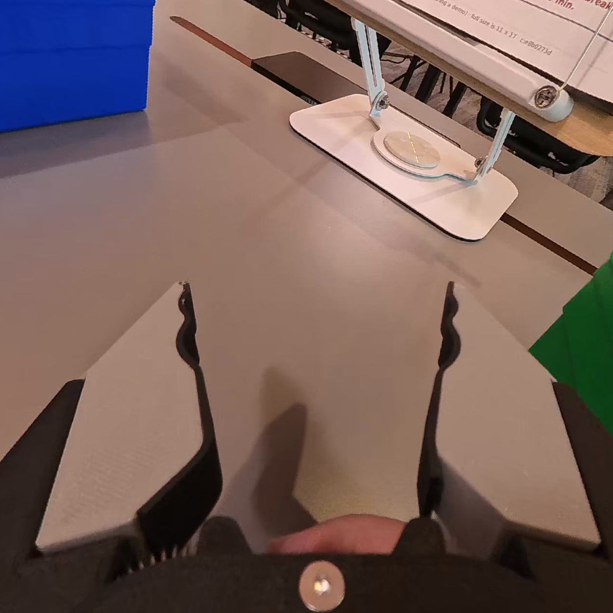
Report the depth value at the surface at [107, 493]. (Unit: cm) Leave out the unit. 6.5
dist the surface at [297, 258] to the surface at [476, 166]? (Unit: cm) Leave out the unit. 24.7
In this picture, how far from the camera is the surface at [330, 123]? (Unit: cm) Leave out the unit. 41.4
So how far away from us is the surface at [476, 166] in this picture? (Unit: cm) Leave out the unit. 40.1
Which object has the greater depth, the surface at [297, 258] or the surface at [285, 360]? surface at [297, 258]
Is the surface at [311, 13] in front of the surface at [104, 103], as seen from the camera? nope
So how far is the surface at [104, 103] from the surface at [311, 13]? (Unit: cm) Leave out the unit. 215.5
